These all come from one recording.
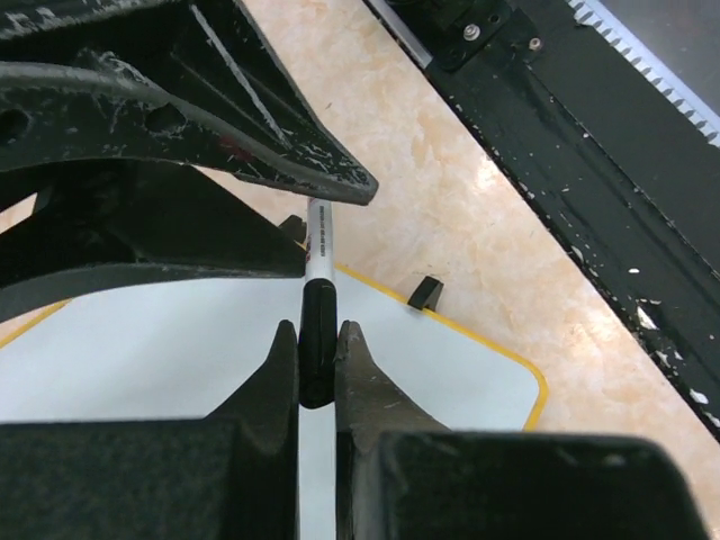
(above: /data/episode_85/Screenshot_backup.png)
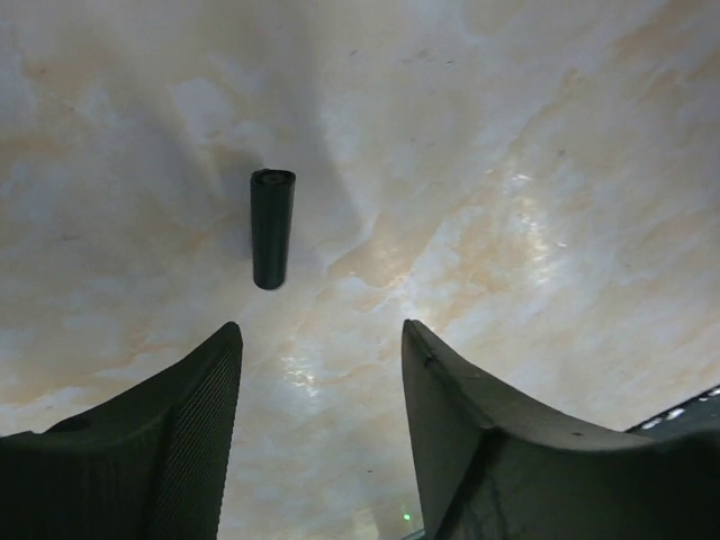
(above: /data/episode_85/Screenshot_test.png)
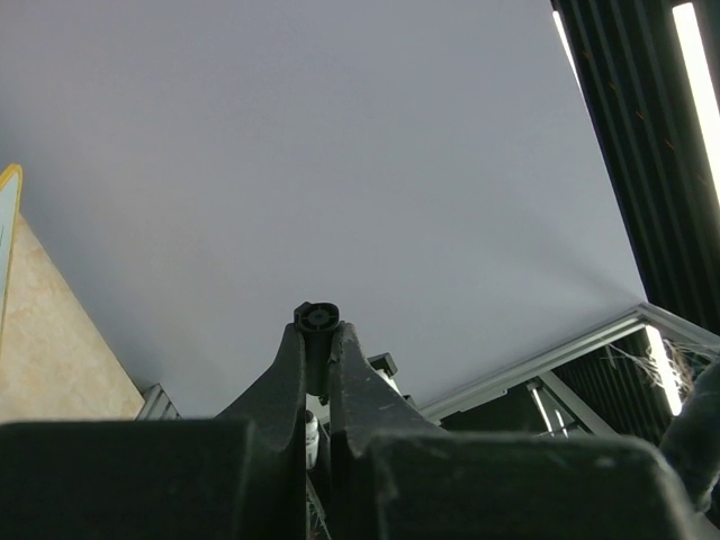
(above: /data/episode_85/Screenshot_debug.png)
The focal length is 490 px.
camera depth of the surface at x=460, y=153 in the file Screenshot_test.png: 158 millimeters.
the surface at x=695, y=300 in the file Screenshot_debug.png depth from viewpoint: 2635 millimeters.
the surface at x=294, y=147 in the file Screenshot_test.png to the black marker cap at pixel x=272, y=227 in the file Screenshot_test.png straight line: 24 millimeters.
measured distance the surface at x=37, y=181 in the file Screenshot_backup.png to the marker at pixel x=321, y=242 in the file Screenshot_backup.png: 87 millimeters.
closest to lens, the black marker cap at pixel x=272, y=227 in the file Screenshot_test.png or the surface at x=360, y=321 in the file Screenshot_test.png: The black marker cap at pixel x=272, y=227 in the file Screenshot_test.png.
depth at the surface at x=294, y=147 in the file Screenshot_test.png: 139 millimeters.
